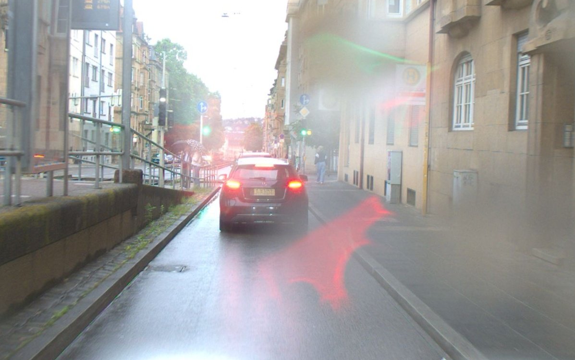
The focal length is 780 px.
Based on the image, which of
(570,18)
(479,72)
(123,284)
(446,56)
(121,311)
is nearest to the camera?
(121,311)

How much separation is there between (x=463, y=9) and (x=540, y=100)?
15.2 feet

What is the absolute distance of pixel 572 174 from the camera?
11.0 metres

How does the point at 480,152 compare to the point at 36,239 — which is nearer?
the point at 36,239

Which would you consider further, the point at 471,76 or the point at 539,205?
the point at 471,76

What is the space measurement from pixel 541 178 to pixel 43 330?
794cm

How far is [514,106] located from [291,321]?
25.2ft

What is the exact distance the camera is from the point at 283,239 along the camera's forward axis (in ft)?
47.3

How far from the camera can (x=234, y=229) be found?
1484 centimetres

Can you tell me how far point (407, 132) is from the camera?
22.6 metres

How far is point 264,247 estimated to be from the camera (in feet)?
42.7

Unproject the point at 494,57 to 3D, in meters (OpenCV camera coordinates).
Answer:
(3.87, -2.18, 14.51)

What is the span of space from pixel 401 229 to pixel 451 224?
5.48 feet

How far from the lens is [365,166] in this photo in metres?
31.3

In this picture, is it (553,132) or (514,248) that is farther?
(514,248)

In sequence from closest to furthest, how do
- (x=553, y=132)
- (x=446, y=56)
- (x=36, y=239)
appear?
(x=36, y=239) < (x=553, y=132) < (x=446, y=56)

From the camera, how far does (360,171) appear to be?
107 ft

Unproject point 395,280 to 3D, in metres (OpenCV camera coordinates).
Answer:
(1.25, 1.10, 9.03)

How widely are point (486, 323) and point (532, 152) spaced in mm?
5609

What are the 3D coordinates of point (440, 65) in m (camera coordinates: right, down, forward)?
(3.69, -2.64, 18.74)

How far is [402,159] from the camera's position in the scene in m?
23.0

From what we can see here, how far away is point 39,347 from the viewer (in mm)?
5655

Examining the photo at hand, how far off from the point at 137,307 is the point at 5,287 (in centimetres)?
180
